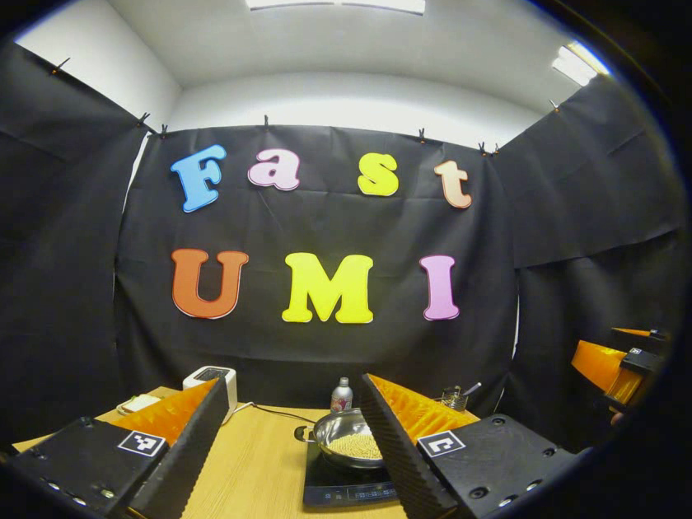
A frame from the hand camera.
(1) Which is closer: the point at 347,120, the point at 101,196?
Solution: The point at 101,196 is closer to the camera.
(2) How far from the point at 506,220 is the point at 414,135? Report lengths in inches.
Solution: 30.2 inches
(3) What's the z-distance of the point at 414,135 from the camera? Report lengths in inches.
Solution: Maybe 54.9 inches.
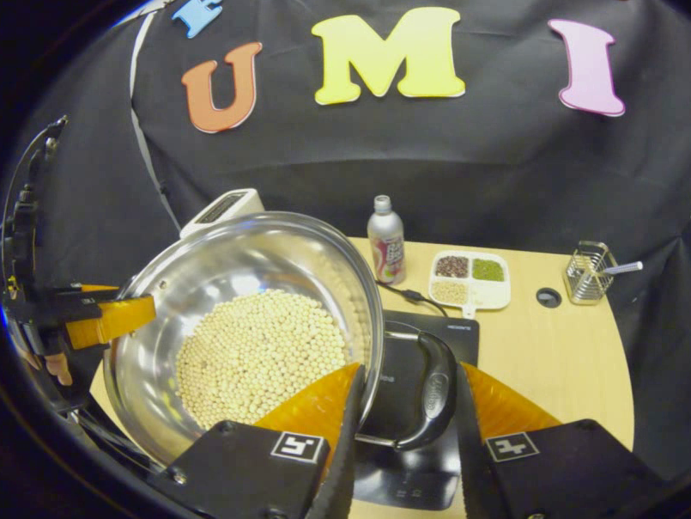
(4) Which is closer: the point at 261,81, the point at 495,427?
Solution: The point at 495,427 is closer to the camera.
(5) How far from the point at 439,401 is the point at 445,91? Report lengths in inches.
Solution: 25.1 inches
(6) What's the z-distance of the point at 445,91 from the camera? Report lengths in inches.
Solution: Maybe 18.5 inches.
